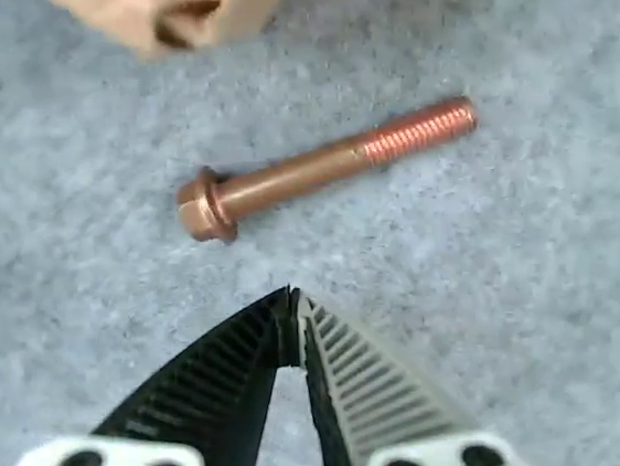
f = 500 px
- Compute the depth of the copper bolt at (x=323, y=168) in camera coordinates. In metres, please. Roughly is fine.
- 0.12 metres
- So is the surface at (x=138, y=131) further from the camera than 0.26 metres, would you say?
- no
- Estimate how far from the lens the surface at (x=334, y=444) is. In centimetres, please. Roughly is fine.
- 9 centimetres
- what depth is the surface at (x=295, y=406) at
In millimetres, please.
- 163 millimetres
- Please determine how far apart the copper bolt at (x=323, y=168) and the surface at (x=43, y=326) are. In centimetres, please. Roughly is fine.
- 10 centimetres
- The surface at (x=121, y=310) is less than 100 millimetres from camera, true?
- no
